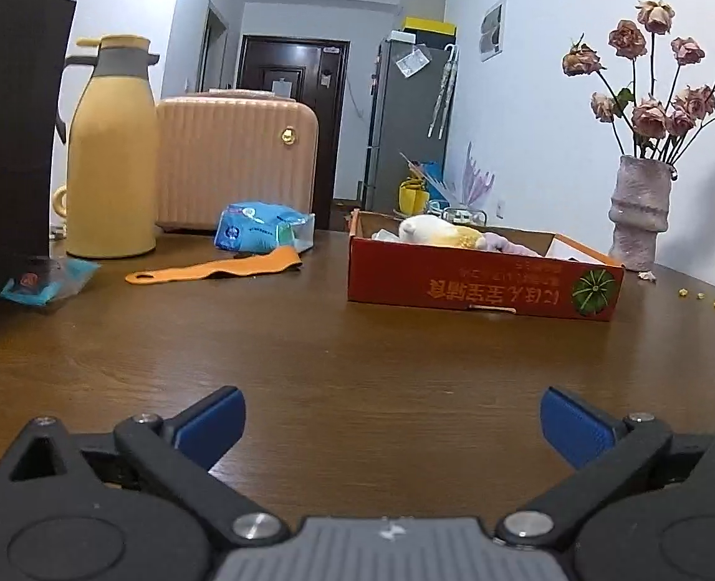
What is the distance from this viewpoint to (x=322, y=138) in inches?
190.50

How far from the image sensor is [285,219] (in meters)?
0.681

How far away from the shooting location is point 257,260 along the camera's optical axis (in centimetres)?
62.0

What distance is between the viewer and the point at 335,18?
4.411 metres

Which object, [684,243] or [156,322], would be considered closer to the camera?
[156,322]

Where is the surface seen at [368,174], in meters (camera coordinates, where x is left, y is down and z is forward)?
(-0.077, -0.862, 3.395)

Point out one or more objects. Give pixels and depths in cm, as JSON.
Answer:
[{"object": "orange strap", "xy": [216, 270], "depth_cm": 55.4}, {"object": "blue soft packet", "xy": [260, 228], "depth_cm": 66.9}, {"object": "yellow flask", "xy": [113, 153], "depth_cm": 54.5}]

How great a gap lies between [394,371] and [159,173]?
0.592 m

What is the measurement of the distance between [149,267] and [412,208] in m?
2.589

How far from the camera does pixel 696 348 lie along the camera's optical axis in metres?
0.438

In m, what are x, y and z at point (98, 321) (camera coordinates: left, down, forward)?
(0.237, 0.030, 0.379)

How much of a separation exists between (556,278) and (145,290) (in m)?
0.457

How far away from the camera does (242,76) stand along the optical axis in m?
4.562

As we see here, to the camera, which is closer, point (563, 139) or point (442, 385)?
point (442, 385)

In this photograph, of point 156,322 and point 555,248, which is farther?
point 555,248

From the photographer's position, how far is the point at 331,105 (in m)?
4.730

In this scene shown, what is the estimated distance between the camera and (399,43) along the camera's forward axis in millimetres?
3031

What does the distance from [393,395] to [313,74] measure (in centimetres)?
493.9
